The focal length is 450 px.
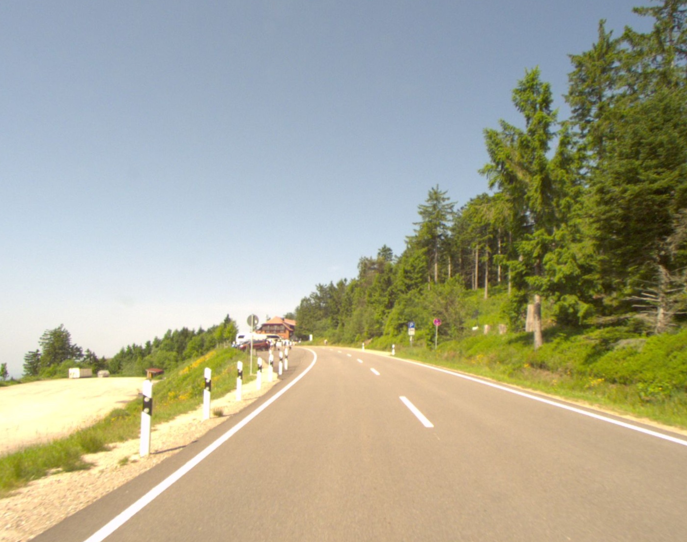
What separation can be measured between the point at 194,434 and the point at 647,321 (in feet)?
42.4

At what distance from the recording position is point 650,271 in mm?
13463

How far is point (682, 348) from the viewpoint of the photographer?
1051cm

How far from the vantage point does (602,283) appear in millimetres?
15016

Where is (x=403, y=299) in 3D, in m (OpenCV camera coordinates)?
(10.24, 4.97, 75.57)

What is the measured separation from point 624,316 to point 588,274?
2.64 metres

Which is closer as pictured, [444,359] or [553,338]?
[553,338]

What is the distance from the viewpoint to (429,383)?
52.7ft

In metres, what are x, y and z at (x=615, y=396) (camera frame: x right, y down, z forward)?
(7.39, 3.42, 11.66)

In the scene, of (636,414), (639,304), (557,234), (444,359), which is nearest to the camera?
(636,414)

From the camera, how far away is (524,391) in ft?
43.7

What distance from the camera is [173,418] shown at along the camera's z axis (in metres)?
9.94

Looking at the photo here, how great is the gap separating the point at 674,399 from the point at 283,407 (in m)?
8.89

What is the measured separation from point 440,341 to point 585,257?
2147 centimetres

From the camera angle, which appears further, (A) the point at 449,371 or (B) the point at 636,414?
(A) the point at 449,371

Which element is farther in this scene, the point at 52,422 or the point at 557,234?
the point at 52,422

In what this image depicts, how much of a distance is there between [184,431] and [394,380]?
404 inches

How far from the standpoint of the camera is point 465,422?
330 inches

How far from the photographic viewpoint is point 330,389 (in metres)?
14.4

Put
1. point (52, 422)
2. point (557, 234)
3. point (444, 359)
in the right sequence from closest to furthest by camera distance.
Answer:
point (557, 234) < point (444, 359) < point (52, 422)

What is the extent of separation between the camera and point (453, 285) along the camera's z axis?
3779 centimetres

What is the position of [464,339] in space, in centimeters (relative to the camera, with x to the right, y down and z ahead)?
(876, 501, 3170)

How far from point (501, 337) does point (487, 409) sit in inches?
710
